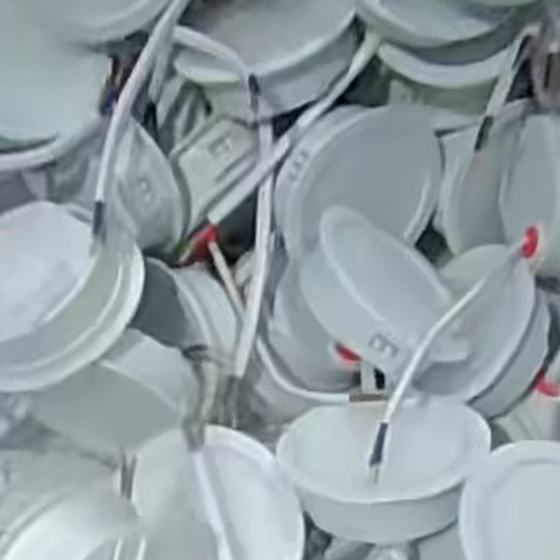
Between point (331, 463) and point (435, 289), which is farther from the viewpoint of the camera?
point (435, 289)

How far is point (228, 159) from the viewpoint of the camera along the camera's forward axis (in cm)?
43.8

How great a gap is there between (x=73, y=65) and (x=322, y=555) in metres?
0.195

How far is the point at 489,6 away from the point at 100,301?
0.539ft

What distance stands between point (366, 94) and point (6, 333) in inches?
7.21

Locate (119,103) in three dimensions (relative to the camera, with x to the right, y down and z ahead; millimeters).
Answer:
(-56, -61, 411)

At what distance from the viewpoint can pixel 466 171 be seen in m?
0.451

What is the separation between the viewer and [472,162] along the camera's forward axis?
0.451m

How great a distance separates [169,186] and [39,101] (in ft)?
0.189

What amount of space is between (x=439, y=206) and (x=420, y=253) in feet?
0.066

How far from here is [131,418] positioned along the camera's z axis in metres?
0.444

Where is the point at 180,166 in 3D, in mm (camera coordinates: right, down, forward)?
(-37, -42, 436)

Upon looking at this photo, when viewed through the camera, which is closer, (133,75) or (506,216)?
(133,75)

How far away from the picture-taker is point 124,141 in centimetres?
42.0

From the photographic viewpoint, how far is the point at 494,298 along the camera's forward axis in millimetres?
428

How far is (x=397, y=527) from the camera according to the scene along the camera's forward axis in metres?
0.381

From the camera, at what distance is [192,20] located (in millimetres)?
447

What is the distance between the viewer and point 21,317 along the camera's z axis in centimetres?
37.6

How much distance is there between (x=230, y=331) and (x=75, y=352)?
72 mm

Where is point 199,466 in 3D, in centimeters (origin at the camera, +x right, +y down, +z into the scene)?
(-2.8, 6.4, 38.9)

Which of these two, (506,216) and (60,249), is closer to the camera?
(60,249)
